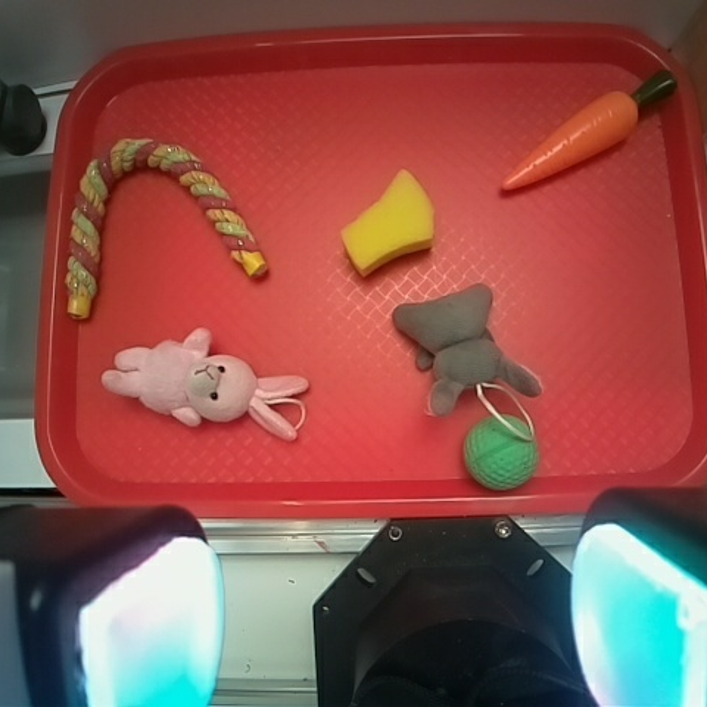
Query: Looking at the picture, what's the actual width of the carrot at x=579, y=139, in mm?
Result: Around 29 mm across.
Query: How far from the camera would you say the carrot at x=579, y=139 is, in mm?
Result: 300 mm.
